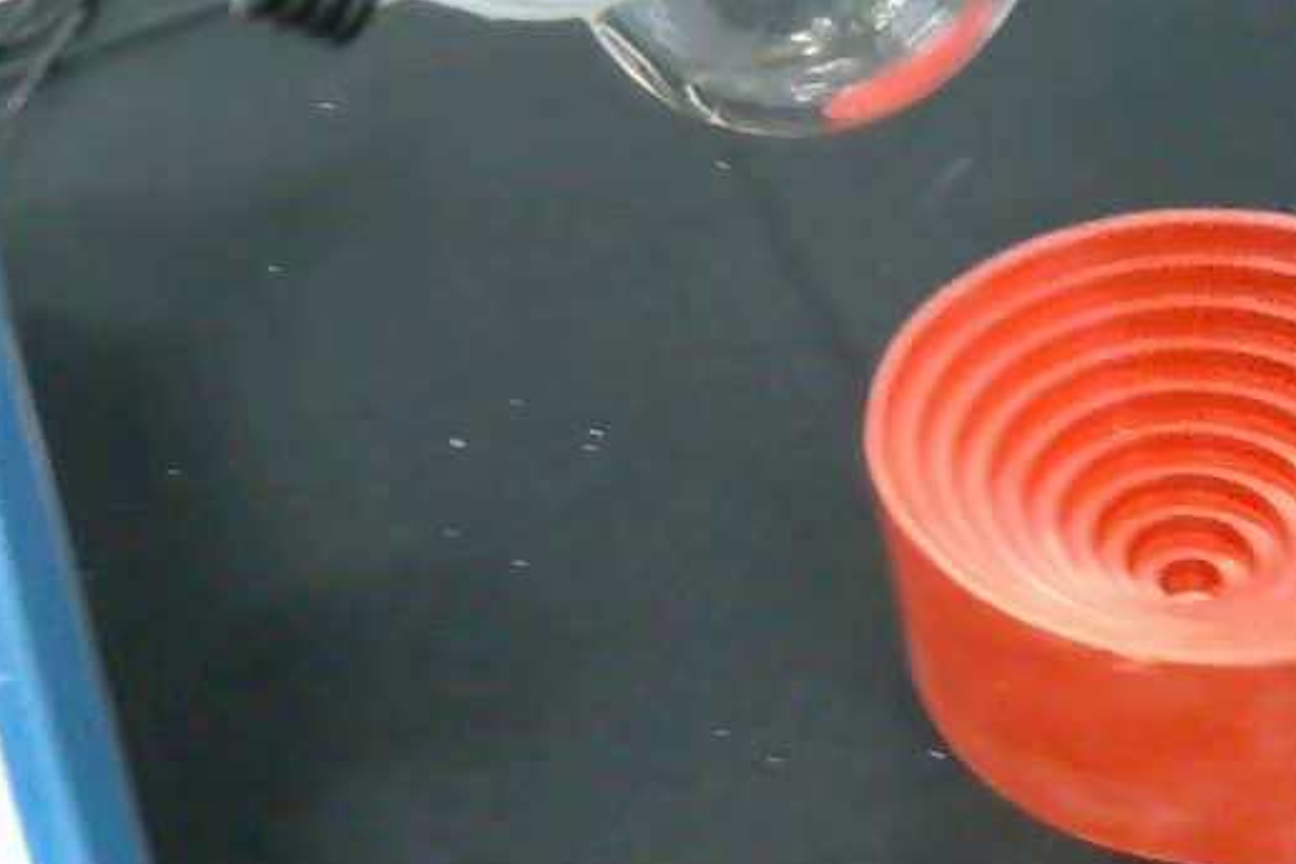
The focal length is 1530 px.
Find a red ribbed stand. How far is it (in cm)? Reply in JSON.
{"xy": [1156, 639], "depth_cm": 20.2}
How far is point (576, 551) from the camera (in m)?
0.303
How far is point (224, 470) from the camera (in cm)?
34.4
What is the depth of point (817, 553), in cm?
28.9
